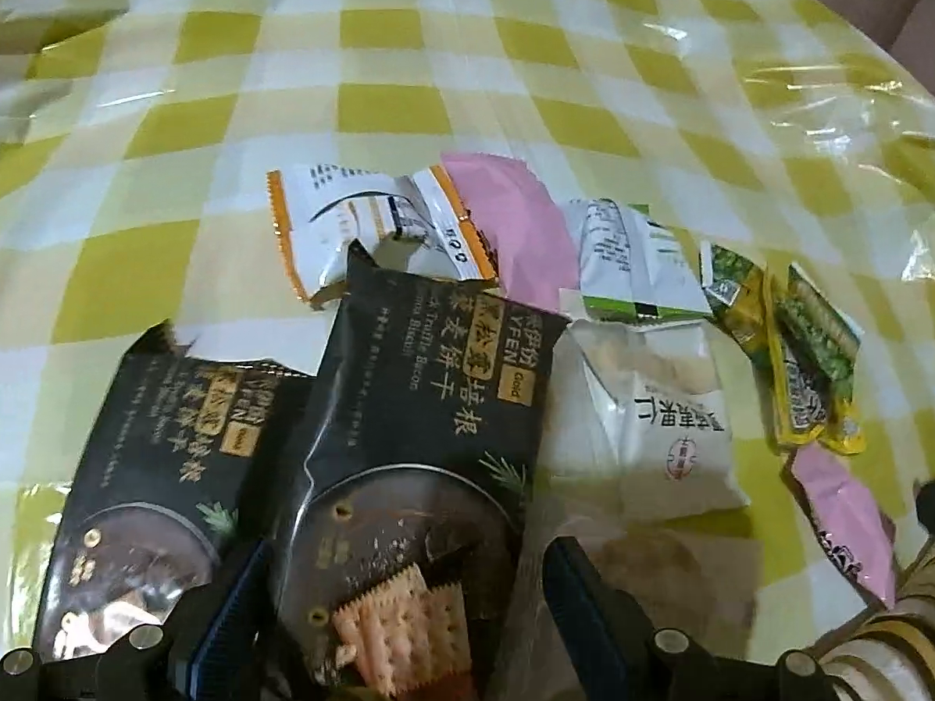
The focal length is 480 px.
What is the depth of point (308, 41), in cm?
22.5
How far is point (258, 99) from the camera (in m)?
0.20
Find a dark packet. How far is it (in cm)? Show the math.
Location: (412, 450)
Edge pixels: (286, 485), (521, 532)
Apparent size = √((521 − 286)² + (532 − 485)²) = 240 px
Real size ≈ 5.2 cm
Distance = focal length × real size ÷ apparent size = 480 × 5.2 ÷ 240 = 10.4 cm
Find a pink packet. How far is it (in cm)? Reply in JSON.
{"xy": [503, 196], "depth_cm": 15.5}
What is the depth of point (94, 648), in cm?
9.0
